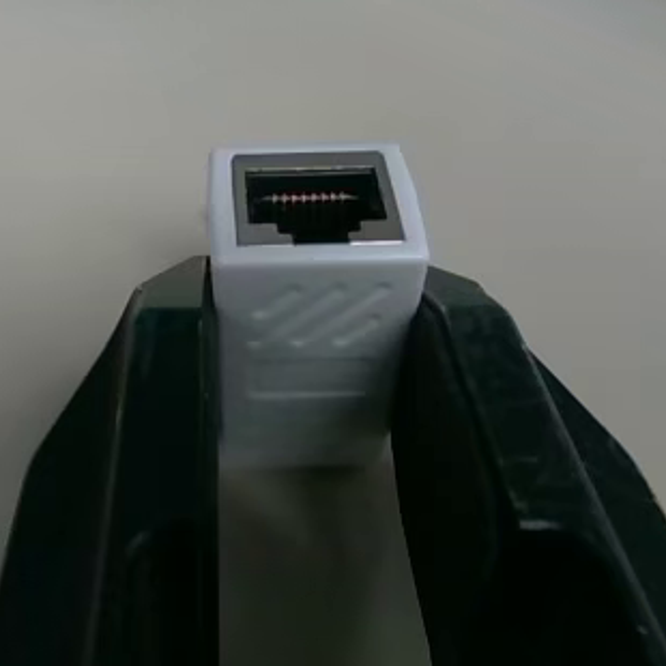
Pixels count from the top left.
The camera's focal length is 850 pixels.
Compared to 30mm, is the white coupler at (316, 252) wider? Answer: No
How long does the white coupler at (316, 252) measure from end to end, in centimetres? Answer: About 3.5cm
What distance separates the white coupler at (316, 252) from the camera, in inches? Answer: About 3.1in
